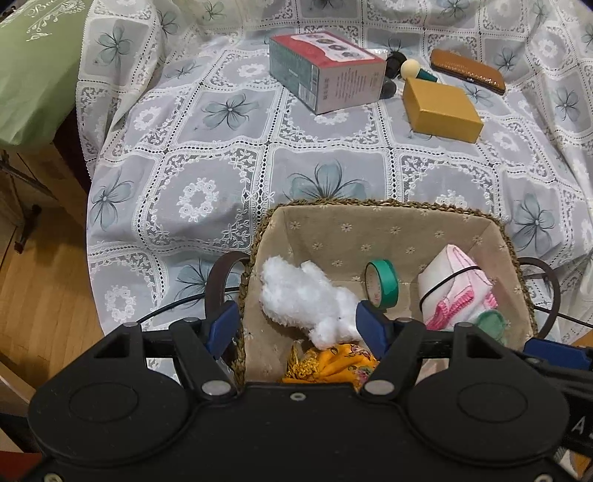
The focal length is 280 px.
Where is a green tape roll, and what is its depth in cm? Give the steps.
Location: (381, 283)
Endpoints: (377, 259), (386, 308)
Span in the image = √((386 − 377)² + (308 − 259)²) = 50 px
Real span ≈ 4.6 cm
Depth = focal length × real span ÷ span in the image = 280 × 4.6 ÷ 50 = 25.8 cm
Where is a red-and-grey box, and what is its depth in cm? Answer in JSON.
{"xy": [332, 74], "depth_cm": 25.9}
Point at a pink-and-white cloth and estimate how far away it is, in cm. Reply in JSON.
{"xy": [466, 295], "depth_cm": 20.0}
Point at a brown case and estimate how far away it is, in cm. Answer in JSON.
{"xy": [472, 71], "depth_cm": 36.1}
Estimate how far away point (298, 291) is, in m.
0.206
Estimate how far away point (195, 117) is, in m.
0.303
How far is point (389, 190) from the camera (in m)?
0.241
